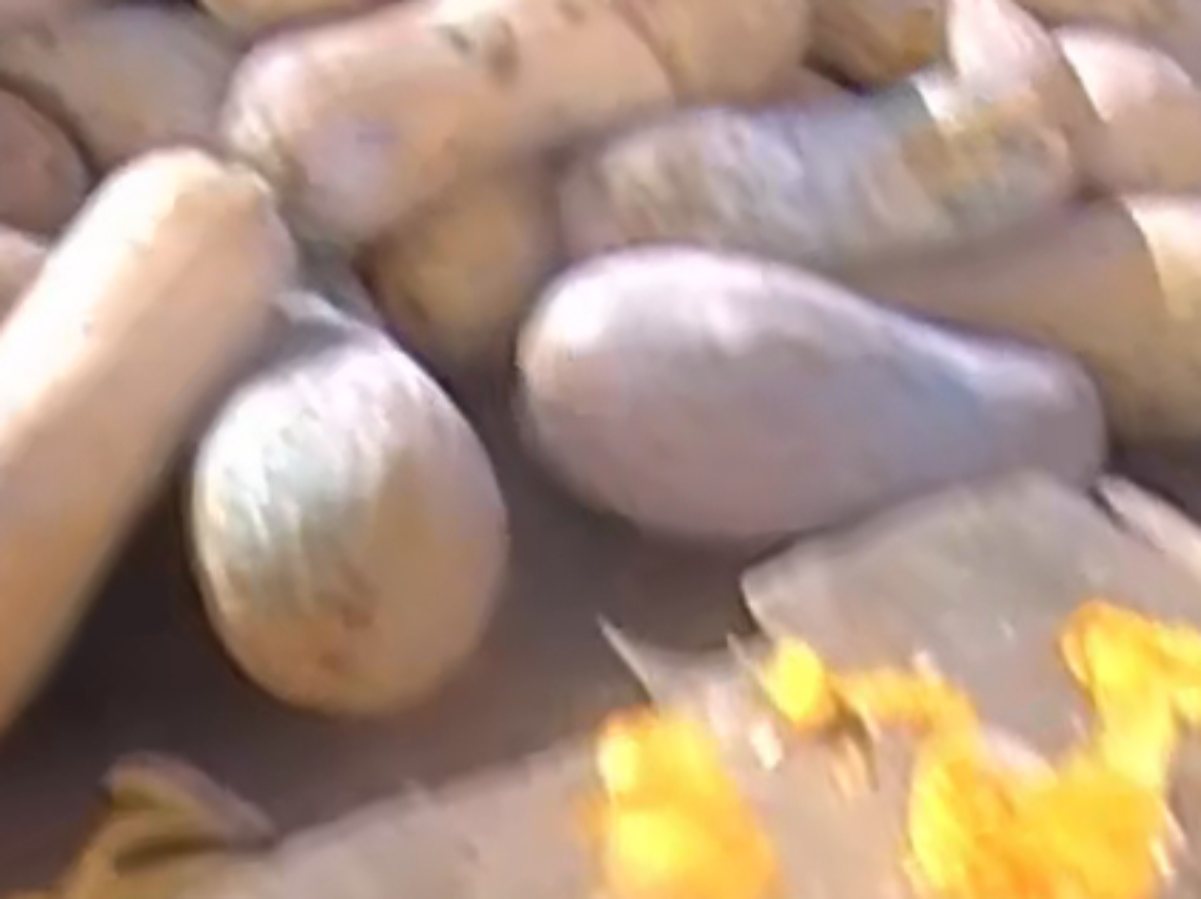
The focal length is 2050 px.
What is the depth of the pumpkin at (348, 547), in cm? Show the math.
Edge pixels: (352, 335), (352, 716)
Actual size: about 20.5 cm
Apparent size = 716 - 335 = 381 px
Distance = focal length * actual size / apparent size = 2050 * 20.5 / 381 = 110.3 cm
